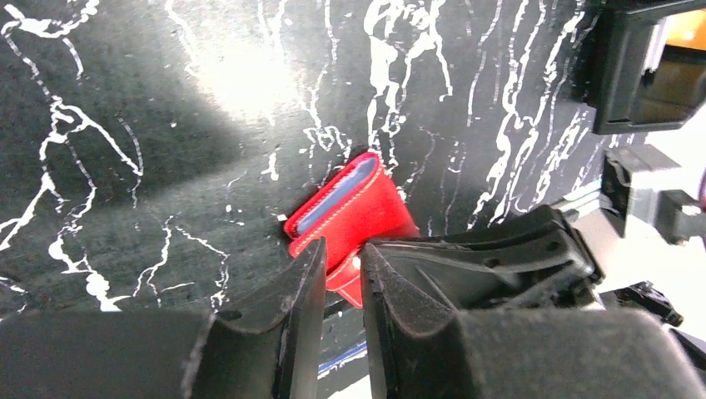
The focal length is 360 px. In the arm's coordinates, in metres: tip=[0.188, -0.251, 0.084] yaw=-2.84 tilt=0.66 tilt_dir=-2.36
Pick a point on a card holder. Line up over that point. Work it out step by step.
Card holder: at (354, 212)
Spot straight below the gripper: (269, 177)
Offset right in the image ≈ 0.043 m
Offset up in the image ≈ -0.028 m
Image right, in the arm's axes = (cos(yaw), sin(yaw)) = (cos(-2.84), sin(-2.84)) = (-0.955, -0.297)
Image up, in the arm's axes = (-sin(yaw), cos(yaw)) = (0.297, -0.955)
Move = offset right · image right + offset up · image up = 0.043 · (-0.955, -0.297) + (-0.028) · (0.297, -0.955) = (-0.049, 0.014) m
Goal = tip + move = (0.188, -0.251) + (-0.049, 0.014) = (0.139, -0.237) m
Distance to move = √((-0.049)² + 0.014²) = 0.051 m
Already lined up (within 0.02 m)? 0.051 ≥ 0.02, so no
